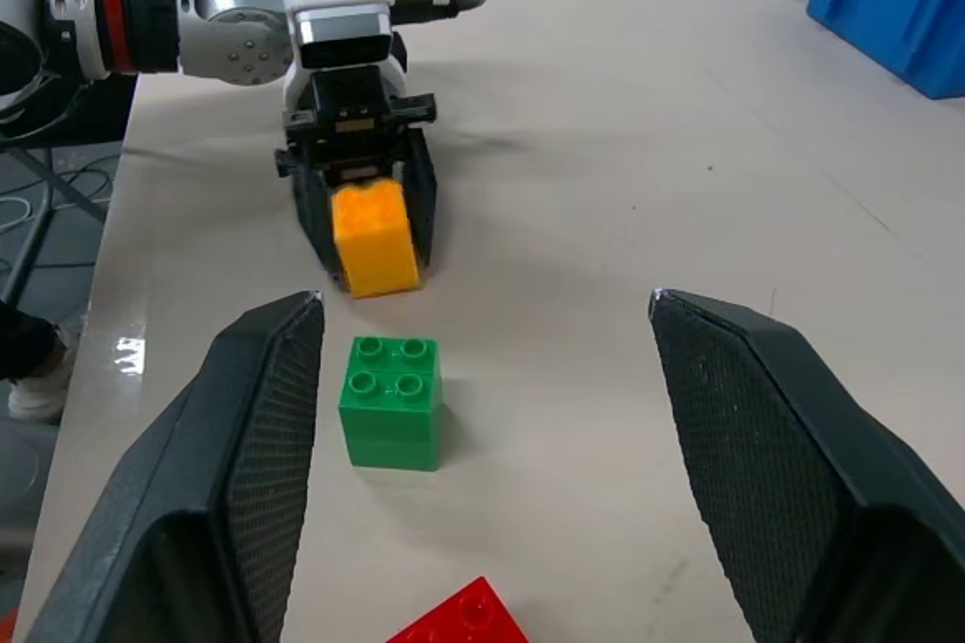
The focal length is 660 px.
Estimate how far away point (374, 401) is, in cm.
22.3
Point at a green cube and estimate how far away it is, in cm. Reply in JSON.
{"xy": [391, 394], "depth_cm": 22.6}
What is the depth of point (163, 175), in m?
0.395
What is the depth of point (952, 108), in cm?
42.0
